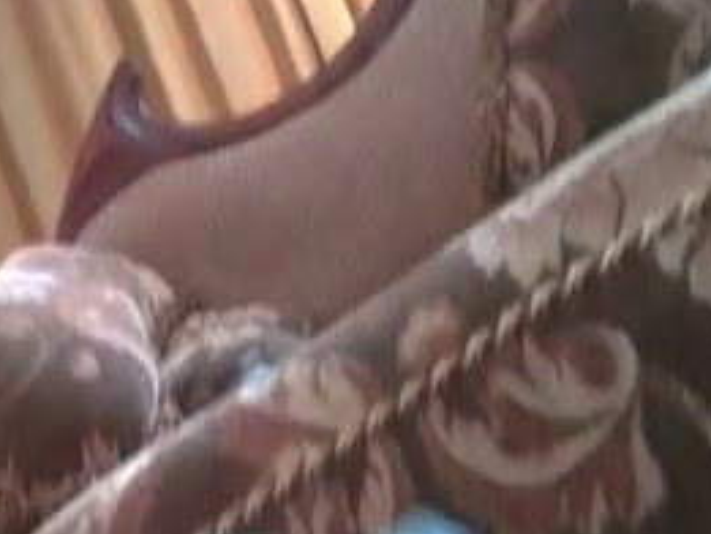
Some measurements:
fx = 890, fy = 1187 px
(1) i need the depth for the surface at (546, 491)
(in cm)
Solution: 59.4 cm
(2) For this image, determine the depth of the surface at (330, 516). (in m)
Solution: 0.614 m
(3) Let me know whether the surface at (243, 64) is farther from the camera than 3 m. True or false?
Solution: false
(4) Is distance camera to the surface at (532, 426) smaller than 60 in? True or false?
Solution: true
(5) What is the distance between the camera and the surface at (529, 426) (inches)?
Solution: 23.6 in
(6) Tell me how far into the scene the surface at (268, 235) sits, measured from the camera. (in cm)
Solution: 147.4 cm
